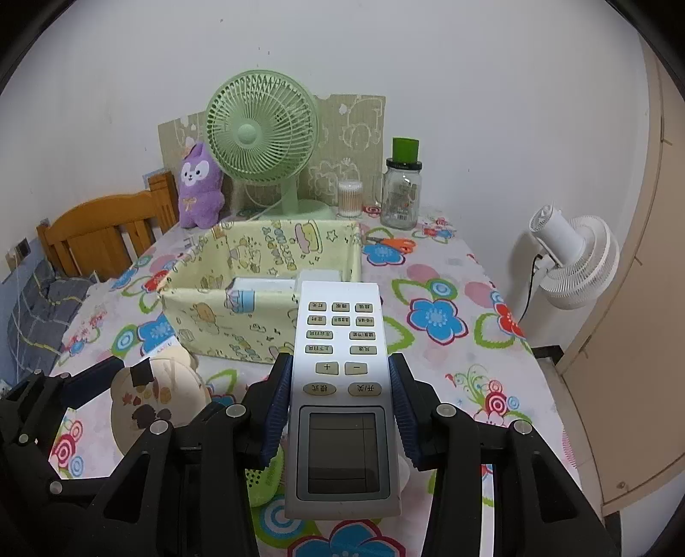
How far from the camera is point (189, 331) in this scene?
9.57 inches

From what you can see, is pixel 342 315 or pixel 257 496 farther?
pixel 257 496

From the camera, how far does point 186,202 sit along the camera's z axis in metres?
0.526

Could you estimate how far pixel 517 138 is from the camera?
0.491 m

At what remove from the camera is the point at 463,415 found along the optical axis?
71 millimetres

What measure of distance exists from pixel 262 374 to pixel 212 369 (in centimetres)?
6.1

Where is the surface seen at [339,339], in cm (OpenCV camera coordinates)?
(0.0, 2.1, 12.4)

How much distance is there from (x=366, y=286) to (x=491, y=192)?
0.663 metres

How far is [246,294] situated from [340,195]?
42.7cm

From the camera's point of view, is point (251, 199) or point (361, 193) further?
point (251, 199)

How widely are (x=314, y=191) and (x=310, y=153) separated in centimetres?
23.8

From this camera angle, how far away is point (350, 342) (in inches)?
4.83

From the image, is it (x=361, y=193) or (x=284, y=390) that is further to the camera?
(x=361, y=193)

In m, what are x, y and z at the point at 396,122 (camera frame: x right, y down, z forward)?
(0.132, -0.400, 0.513)

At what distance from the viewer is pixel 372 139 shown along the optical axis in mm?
543

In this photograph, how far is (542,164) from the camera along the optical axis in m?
0.521

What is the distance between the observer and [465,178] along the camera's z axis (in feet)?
1.918
